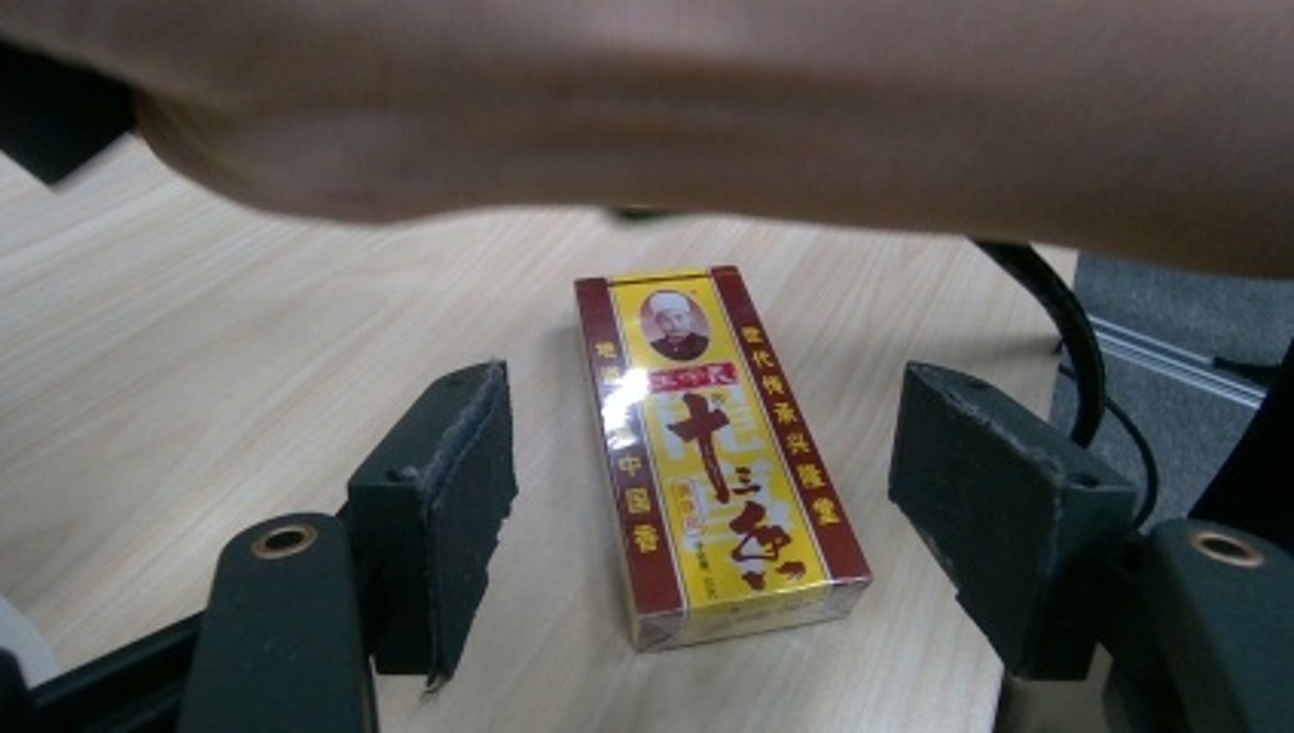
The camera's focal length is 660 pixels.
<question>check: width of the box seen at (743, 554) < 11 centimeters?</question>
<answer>yes</answer>
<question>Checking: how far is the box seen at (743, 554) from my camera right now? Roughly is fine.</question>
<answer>16 centimeters</answer>
